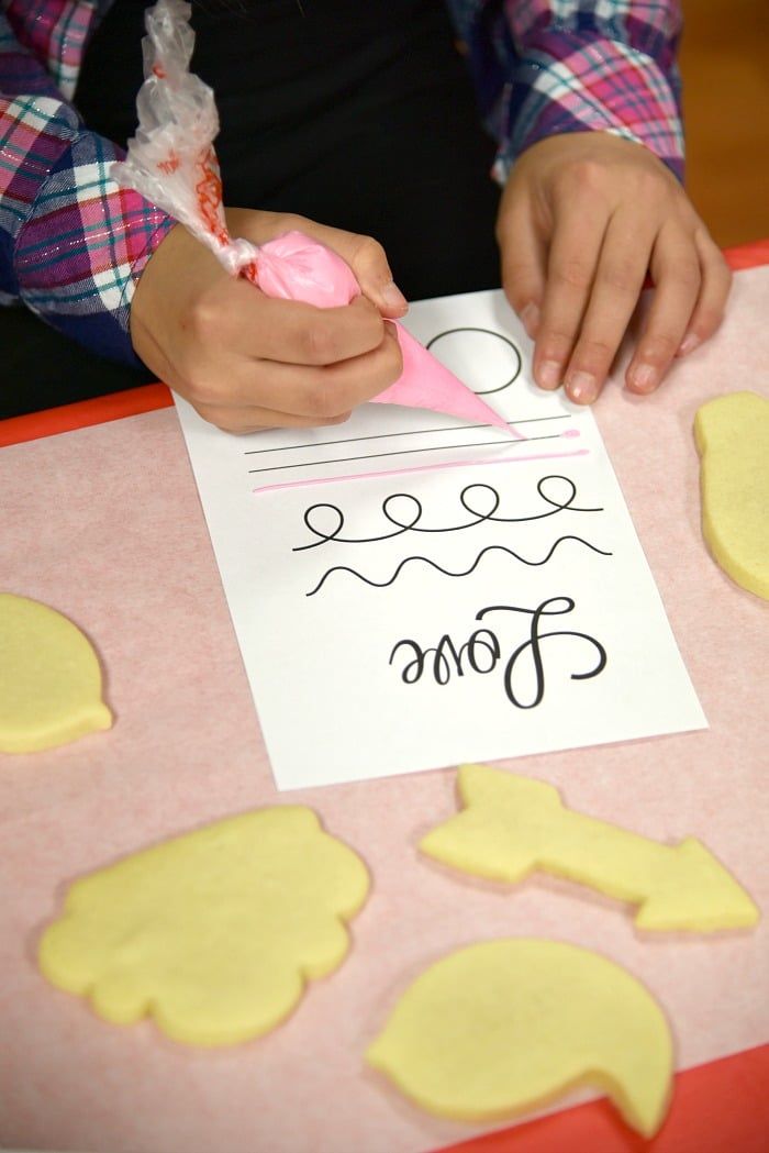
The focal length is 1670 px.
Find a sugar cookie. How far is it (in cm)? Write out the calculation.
Location: (583, 854)
Endpoints: (459, 813), (759, 915)
Apparent span = √((759 - 459)² + (915 - 813)²) = 317 px
Actual span ≈ 9.8 cm
Distance = focal length × actual span / apparent span = 1670 × 9.8 / 317 = 51.6 cm
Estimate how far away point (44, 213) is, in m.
0.652
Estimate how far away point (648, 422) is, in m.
0.640
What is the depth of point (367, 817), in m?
0.530
